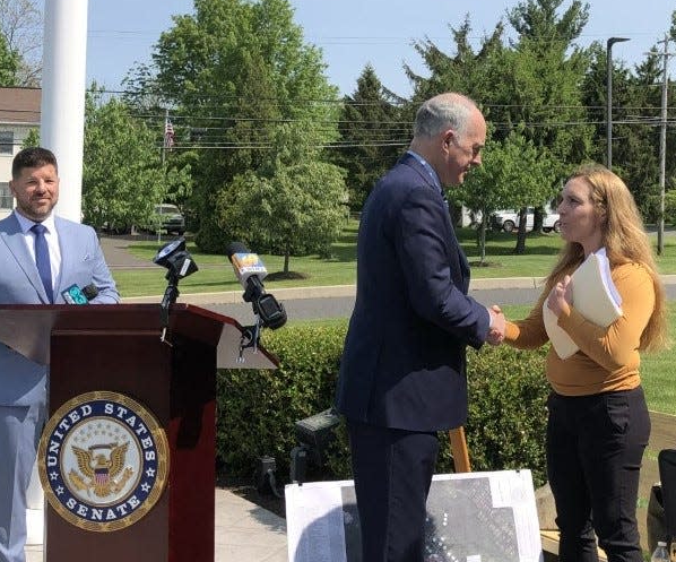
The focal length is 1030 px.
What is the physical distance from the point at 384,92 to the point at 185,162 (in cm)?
1492

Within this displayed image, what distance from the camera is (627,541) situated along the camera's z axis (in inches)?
152

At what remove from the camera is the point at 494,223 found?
56037 mm

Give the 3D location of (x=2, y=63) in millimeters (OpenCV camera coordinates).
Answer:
(-24024, -15578, 74225)

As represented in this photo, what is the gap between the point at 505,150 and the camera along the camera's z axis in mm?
35802

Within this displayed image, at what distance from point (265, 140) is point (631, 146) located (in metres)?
17.5

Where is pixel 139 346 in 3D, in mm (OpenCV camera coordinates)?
(-634, 209, 3330)

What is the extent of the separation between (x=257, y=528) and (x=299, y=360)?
1.20 meters

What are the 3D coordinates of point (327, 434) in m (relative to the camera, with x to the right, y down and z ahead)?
(-0.05, 0.71, 4.82)

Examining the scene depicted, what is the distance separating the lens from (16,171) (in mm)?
4924

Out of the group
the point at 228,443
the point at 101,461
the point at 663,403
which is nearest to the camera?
the point at 101,461

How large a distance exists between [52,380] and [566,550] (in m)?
2.12

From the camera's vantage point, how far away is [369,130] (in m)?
61.9

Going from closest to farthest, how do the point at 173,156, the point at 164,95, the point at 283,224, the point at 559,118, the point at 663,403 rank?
the point at 663,403 → the point at 283,224 → the point at 559,118 → the point at 173,156 → the point at 164,95

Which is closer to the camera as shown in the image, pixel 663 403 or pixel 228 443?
pixel 228 443

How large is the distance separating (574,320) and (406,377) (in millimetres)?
672

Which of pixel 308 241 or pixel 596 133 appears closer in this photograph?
pixel 308 241

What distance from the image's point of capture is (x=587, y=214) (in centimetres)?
400

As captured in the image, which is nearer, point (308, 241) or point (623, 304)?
point (623, 304)

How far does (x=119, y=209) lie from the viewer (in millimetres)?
41242

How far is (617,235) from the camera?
4004 mm

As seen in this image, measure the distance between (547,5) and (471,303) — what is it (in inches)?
2455

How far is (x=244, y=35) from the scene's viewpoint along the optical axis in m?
62.2
